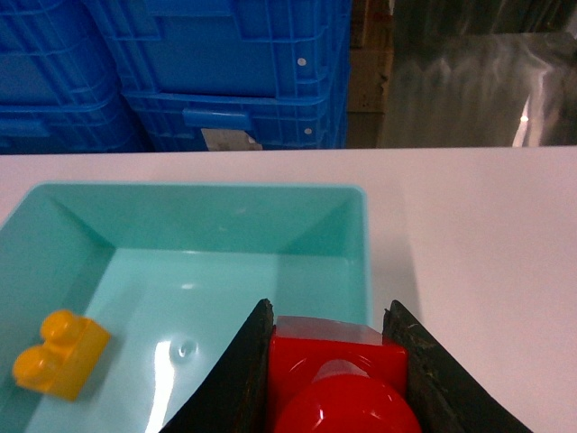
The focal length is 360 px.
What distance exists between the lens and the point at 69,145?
579 mm

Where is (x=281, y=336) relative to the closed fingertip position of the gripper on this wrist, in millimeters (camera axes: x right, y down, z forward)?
(-12, 2, -21)

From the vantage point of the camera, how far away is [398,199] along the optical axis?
0.429 metres

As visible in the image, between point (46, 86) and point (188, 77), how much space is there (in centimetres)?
19.9

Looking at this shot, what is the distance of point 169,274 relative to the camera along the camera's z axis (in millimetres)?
381

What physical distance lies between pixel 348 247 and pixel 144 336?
21.1 cm

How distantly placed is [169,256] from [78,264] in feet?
0.308

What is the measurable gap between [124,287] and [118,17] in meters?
0.338

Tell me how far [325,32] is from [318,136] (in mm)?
143

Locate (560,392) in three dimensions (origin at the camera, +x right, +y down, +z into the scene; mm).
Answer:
(213, 134, 288)

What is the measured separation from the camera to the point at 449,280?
359 mm

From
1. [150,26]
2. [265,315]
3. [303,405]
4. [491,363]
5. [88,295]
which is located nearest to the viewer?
[303,405]

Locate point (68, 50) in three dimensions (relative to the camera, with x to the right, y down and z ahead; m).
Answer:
(-0.288, -0.225, 0.463)

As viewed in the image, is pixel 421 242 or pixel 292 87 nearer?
pixel 421 242

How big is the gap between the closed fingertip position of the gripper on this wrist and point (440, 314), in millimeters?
274

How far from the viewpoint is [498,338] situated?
12.56 inches

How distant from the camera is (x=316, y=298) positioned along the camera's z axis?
35.0 centimetres

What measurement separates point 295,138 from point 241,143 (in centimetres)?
8.8

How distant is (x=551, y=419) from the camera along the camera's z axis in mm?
277

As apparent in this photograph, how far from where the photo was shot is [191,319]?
1.135 ft

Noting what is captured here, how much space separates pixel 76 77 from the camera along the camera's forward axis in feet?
1.615

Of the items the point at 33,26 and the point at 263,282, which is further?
the point at 33,26

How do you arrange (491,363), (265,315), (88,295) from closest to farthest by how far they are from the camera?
1. (265,315)
2. (491,363)
3. (88,295)

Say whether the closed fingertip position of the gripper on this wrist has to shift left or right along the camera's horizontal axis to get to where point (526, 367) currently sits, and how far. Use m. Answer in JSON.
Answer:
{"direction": "right", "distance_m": 0.187}

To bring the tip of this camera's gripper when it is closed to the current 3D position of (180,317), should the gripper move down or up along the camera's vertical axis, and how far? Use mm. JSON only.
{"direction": "down", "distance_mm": 66}

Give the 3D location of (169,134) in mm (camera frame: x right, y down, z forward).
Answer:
(-200, -147, 588)

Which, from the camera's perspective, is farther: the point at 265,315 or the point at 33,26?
the point at 33,26
